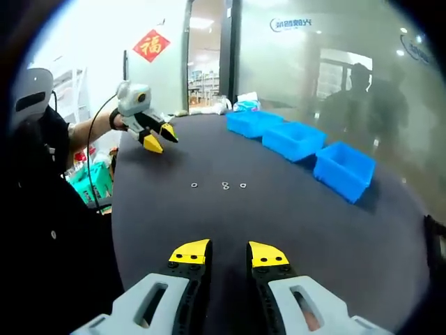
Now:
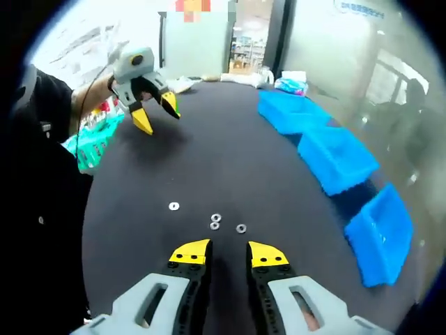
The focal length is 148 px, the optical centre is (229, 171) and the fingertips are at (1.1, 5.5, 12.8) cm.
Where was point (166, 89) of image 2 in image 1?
[163, 121]
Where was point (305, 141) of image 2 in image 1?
[268, 134]
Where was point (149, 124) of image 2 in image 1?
[159, 145]
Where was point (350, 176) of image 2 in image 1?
[306, 142]
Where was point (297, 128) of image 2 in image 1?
[260, 128]
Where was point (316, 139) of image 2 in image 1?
[276, 131]
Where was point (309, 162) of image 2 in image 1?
[275, 147]
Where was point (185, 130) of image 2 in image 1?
[180, 151]
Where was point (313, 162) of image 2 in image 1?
[278, 146]
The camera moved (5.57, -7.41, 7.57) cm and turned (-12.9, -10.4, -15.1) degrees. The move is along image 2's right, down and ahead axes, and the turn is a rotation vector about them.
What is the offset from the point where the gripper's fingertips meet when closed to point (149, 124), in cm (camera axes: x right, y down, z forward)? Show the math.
In image 1: (159, 145)
Lens distortion: too large to triangulate
Estimated depth: about 18.9 cm
Right of the camera: about -12.0 cm
Down from the camera: about -7.0 cm
From the fingertips = (right, down, depth) - fingertips = (-12.0, -7.0, 18.9) - (1.1, 5.5, 12.8) = (-13.1, -12.5, 6.1) cm
If I closed now, would that point be between the fingertips? no
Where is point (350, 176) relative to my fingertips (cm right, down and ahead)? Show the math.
In image 1: (306, 142)
Lens distortion: too large to triangulate
Estimated depth: about 15.1 cm
Right of the camera: about 16.5 cm
Down from the camera: about 0.7 cm
From the fingertips = (right, down, depth) - fingertips = (16.5, 0.7, 15.1) - (1.1, 5.5, 12.8) = (15.4, -4.8, 2.3) cm
If I closed now, would that point be between the fingertips? no
